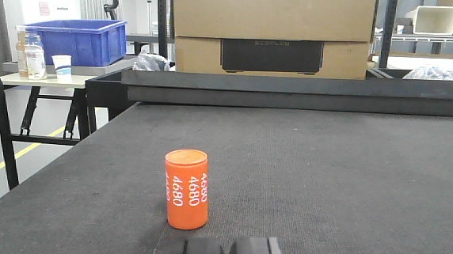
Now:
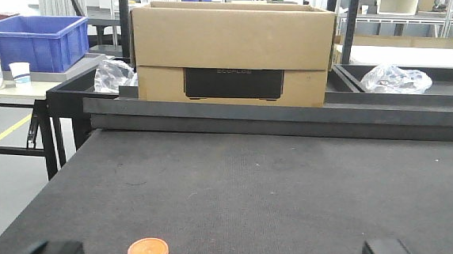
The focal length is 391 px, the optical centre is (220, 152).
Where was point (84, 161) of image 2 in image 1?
[120, 124]
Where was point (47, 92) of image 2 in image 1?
[87, 81]
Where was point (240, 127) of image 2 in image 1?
[277, 101]
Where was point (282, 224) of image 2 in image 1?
[324, 171]
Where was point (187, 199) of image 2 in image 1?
[223, 150]
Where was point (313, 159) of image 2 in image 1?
[354, 127]
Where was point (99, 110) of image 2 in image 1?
[136, 82]
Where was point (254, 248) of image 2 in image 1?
[295, 187]
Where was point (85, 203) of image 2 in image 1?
[120, 150]
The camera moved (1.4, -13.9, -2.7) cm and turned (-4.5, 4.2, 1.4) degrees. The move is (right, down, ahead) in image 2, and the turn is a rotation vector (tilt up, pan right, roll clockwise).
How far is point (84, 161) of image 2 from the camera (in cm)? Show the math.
Same point in image 1: (120, 124)
Lens distortion: small
Corrected for the turn = (120, 124) rotated by (4.5, -4.2, -1.4) degrees = (87, 95)
Shift in y = 95 - 161 = -66 px
Pixels from centre = 95 - 152 = -57 px
Depth = (focal length * move down - pixels from centre * move ahead) / shift = (391 * (-13.9) - (-57) * (-2.7)) / (-66) = (-5434.9 - 153.9) / (-66) = -5588.8 / (-66) = 84.7 cm
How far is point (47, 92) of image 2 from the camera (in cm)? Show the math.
Same point in image 1: (87, 81)
Lens distortion: small
Corrected for the turn = (87, 81) rotated by (4.5, -4.2, -1.4) degrees = (49, 50)
Shift in y = 50 - 92 = -42 px
Pixels from centre = 50 - 152 = -102 px
Depth = (focal length * move down - pixels from centre * move ahead) / shift = (391 * (-13.9) - (-102) * (-2.7)) / (-42) = (-5434.9 - 275.4) / (-42) = -5710.3 / (-42) = 136.0 cm
